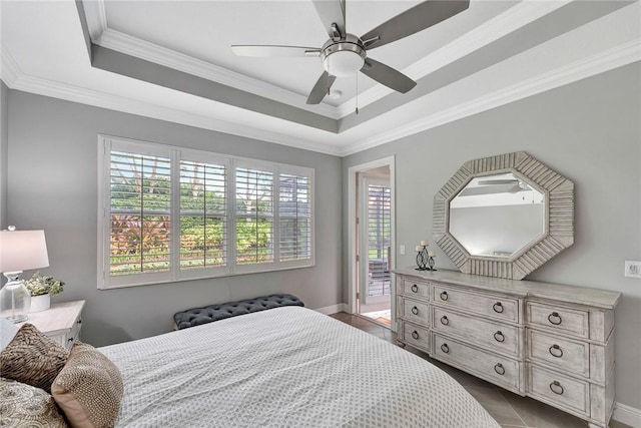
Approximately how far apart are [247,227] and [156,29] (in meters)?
2.13

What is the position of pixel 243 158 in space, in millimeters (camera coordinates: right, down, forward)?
(-954, -686, 3596)

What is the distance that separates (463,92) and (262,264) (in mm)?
2905

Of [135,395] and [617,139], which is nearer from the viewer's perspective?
[135,395]

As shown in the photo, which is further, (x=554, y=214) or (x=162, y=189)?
(x=162, y=189)

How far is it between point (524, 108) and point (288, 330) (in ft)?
8.86

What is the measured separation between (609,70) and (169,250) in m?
4.09

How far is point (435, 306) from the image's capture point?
2.69 meters

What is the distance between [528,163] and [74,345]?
325 centimetres

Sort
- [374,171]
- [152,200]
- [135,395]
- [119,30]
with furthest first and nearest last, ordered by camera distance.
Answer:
1. [374,171]
2. [152,200]
3. [119,30]
4. [135,395]

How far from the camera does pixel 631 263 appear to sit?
2.01 meters

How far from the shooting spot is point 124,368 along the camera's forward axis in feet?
4.62

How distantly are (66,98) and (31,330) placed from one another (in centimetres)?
234

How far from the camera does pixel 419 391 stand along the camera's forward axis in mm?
1221

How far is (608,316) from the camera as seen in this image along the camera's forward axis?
1886 mm

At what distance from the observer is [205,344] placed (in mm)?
1699

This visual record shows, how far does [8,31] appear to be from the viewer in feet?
6.03

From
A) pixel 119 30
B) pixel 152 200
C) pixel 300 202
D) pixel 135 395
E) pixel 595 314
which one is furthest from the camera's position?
pixel 300 202

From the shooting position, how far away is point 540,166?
2416mm

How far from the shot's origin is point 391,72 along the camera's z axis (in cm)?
186

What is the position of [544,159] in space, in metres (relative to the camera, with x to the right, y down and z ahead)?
(1.89, -0.46, 2.44)

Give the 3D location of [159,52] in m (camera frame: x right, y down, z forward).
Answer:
(-1.38, -1.38, 2.47)

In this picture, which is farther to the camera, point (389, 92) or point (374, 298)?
point (374, 298)
